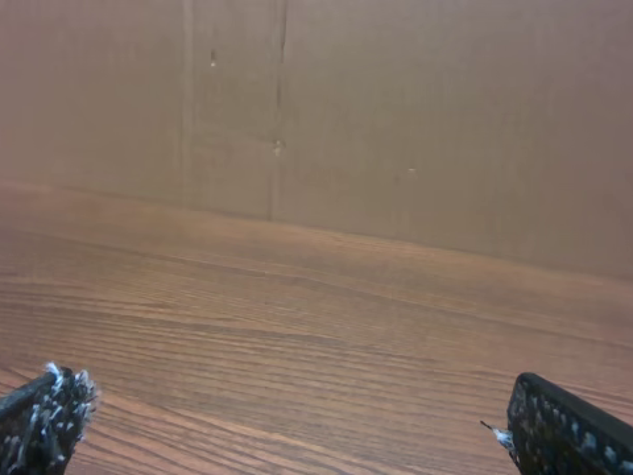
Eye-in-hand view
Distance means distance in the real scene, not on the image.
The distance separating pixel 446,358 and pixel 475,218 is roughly 26cm.
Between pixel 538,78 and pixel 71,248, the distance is 61cm.
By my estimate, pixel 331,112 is 58cm from the camera.
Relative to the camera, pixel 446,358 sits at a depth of 40cm.
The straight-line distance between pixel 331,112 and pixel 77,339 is 41cm.
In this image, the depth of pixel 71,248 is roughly 52cm.
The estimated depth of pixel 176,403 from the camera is 32cm.
